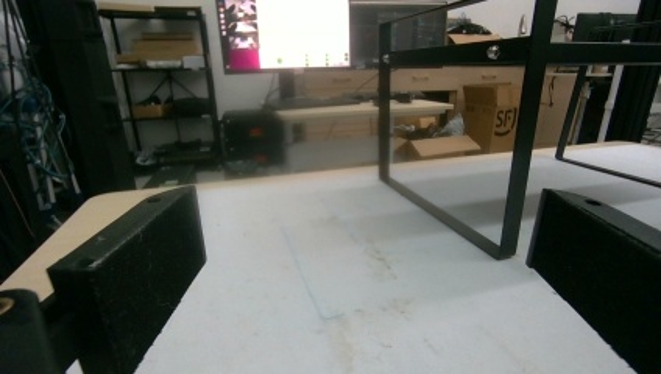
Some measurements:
| range to the surface at (272, 335) | 7.2 inches |
| more distant: the surface at (161, 86) or the surface at (304, 25) | the surface at (161, 86) |
| the surface at (270, 181) camera range | 17.0 inches |
| camera range to the surface at (353, 86) | 98.6 inches |
